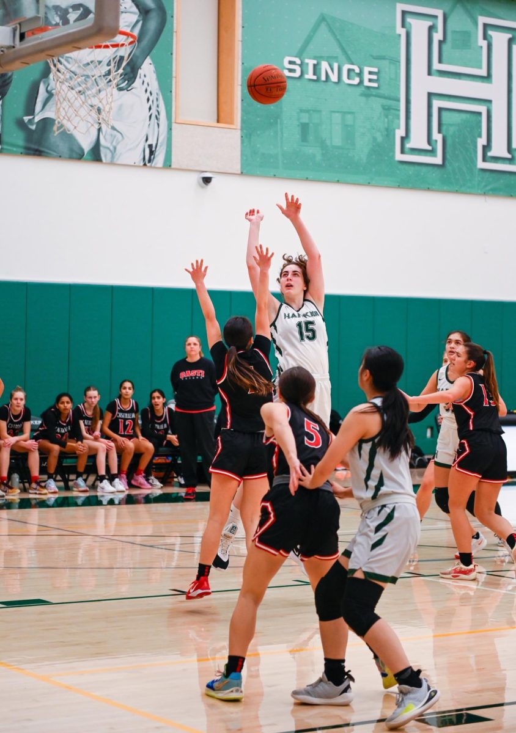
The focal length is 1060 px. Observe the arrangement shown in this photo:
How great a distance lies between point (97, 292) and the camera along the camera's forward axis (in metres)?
15.5

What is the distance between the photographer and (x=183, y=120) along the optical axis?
53.5 feet

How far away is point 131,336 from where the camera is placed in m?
15.8

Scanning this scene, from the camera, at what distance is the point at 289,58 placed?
17.0 meters

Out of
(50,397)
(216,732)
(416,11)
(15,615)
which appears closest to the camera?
(216,732)

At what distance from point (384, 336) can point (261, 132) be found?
12.9 feet

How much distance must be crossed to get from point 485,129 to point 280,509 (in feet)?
50.1

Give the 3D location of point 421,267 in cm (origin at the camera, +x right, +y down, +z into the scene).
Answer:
(282, -171, 1823)

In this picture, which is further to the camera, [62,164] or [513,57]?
[513,57]

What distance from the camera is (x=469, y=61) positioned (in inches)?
725

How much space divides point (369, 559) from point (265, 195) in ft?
42.9

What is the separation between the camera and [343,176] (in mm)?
17516

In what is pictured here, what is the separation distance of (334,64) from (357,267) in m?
3.35

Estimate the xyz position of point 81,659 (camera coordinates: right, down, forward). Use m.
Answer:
(-0.89, 1.47, 5.30)

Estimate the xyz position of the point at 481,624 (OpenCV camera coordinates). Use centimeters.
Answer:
(134, 155, 636)

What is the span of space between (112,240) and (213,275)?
5.73 ft

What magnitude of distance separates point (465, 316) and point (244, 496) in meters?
12.3

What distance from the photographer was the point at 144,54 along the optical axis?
15773 mm

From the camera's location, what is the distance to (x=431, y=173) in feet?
59.8

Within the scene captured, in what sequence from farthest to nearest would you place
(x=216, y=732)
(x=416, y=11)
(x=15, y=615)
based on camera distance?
(x=416, y=11) > (x=15, y=615) > (x=216, y=732)

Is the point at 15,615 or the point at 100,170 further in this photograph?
the point at 100,170

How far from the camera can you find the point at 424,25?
18141 mm

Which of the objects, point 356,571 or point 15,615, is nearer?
point 356,571
